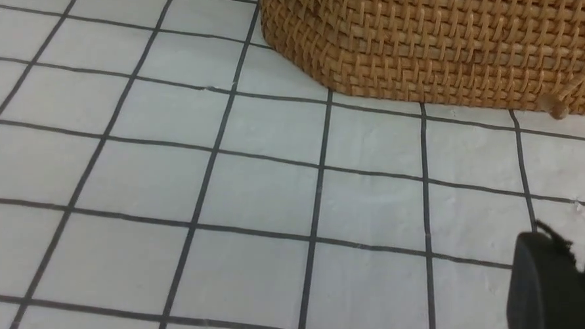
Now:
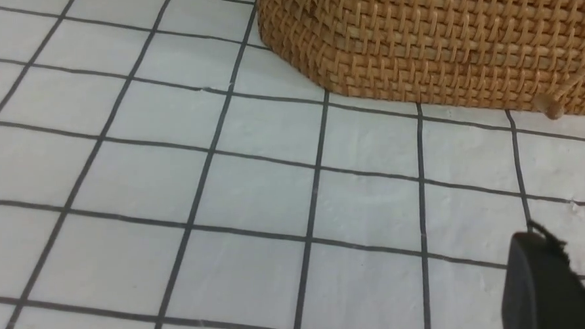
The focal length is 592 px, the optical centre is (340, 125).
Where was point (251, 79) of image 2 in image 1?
[254, 79]
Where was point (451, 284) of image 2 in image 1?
[455, 283]
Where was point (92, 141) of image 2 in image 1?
[96, 140]
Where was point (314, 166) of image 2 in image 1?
[318, 166]
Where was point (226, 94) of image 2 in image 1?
[230, 93]
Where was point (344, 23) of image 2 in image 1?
[348, 22]
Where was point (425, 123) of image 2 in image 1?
[428, 122]
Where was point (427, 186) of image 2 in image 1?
[431, 185]
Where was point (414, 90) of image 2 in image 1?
[418, 89]
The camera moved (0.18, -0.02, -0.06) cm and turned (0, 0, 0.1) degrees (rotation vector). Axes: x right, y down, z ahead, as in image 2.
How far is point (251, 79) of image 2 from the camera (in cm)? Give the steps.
Match in image 1: (254, 79)
Lens distortion: small
With the camera's turn undone = (254, 79) rotated by (0, 0, -0.1) degrees = (254, 79)
Shift in x = 254 - 251 = 3 px, too small to triangulate
Depth ≈ 30.3 cm
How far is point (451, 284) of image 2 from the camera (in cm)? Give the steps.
Match in image 1: (455, 283)
Lens distortion: small
With the camera's turn undone = (455, 283) rotated by (0, 0, -0.1) degrees = (455, 283)
Shift in x = 455 - 451 = 4 px, too small to triangulate
Depth ≈ 23.5 cm
